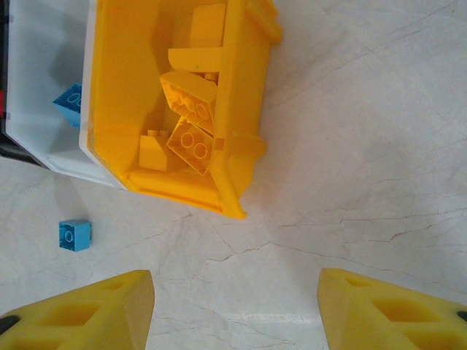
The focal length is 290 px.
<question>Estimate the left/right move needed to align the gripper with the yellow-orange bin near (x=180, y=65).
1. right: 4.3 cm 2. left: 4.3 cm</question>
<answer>2. left: 4.3 cm</answer>
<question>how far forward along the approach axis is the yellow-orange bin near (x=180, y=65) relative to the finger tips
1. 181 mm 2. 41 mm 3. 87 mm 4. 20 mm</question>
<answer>1. 181 mm</answer>
